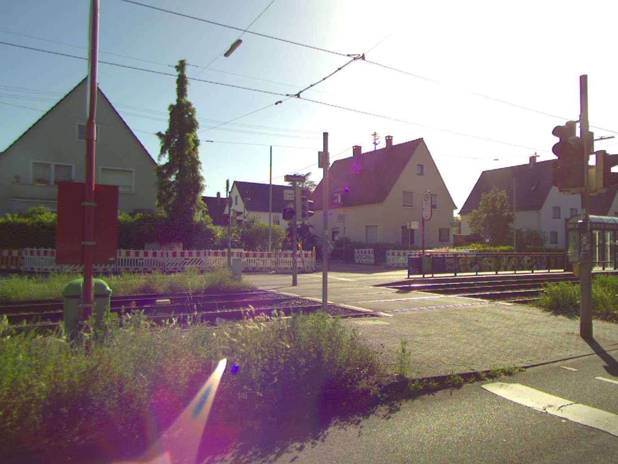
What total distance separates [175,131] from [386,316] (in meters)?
19.5

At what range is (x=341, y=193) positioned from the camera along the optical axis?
43.7m

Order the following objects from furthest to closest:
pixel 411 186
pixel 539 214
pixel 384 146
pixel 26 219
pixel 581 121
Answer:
pixel 539 214, pixel 384 146, pixel 411 186, pixel 26 219, pixel 581 121

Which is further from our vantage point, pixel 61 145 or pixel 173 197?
pixel 61 145

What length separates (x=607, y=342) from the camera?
21.0 feet

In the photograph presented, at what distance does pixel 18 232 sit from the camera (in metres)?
19.8

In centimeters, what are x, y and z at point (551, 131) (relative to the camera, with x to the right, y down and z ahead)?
(409, -162, 742)

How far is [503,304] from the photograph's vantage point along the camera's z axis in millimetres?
9511

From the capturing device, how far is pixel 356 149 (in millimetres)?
47878

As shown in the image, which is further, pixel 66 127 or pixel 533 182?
pixel 533 182

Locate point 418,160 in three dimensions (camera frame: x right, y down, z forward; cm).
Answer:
(1027, -639, 4118)

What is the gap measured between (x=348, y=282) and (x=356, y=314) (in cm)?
709

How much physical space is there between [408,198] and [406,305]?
106 feet

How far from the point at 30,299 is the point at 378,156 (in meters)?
37.1

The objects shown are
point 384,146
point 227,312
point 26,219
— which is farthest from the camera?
point 384,146

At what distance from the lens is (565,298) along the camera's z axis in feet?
31.0

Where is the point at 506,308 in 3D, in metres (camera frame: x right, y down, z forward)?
(4.05, 1.51, 8.98)

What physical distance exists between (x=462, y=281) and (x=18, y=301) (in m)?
14.1

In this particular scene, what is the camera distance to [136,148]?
1114 inches

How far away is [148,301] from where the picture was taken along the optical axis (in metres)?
10.9

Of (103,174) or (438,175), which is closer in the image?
(103,174)

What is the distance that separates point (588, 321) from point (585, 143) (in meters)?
2.89

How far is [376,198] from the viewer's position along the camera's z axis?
1511 inches
